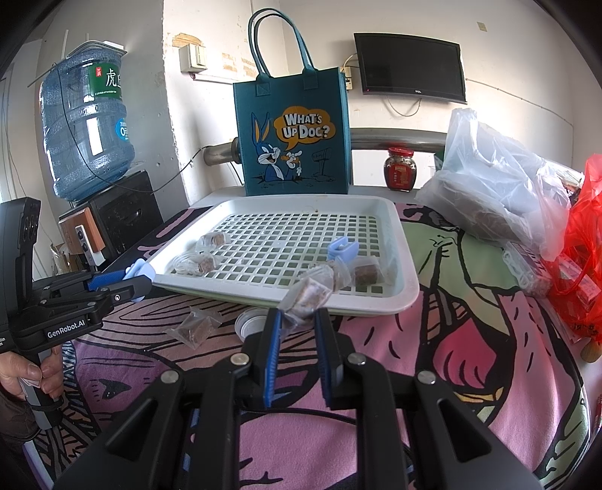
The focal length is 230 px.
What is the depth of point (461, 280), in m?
0.21
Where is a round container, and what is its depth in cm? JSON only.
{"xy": [249, 322], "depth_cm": 20.4}
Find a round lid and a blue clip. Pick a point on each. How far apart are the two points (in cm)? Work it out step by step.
Round lid: at (402, 152), depth ~ 45.9 cm
Blue clip: at (343, 249), depth ~ 24.9 cm
Offset in the image plane ~ 30.0 cm
Depth offset = 45.9 - 24.9 = 21.0 cm
Total distance = sqrt(offset in the image plane**2 + depth offset**2) = sqrt(30.0**2 + 21.0**2) = 36.6 cm
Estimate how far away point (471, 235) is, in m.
0.29
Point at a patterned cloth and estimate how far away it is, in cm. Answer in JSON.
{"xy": [471, 327], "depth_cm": 16.3}
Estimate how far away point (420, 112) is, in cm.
118.8
